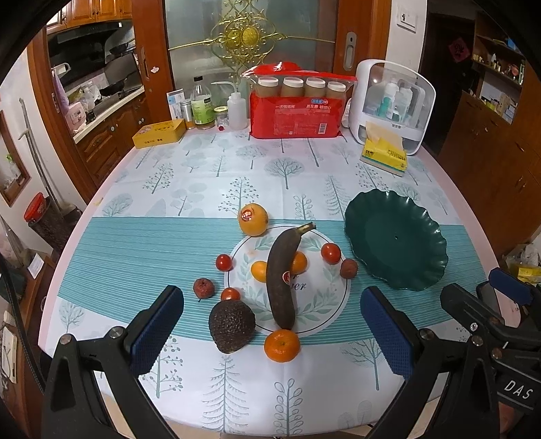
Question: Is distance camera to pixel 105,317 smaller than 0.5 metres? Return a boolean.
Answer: true

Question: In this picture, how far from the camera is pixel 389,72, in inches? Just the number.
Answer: 19.3

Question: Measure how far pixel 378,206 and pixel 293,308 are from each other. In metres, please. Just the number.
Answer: 0.292

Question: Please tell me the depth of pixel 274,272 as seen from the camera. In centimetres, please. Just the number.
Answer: 27.6

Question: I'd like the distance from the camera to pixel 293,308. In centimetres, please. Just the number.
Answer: 27.1

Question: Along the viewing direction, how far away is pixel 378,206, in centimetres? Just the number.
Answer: 41.8

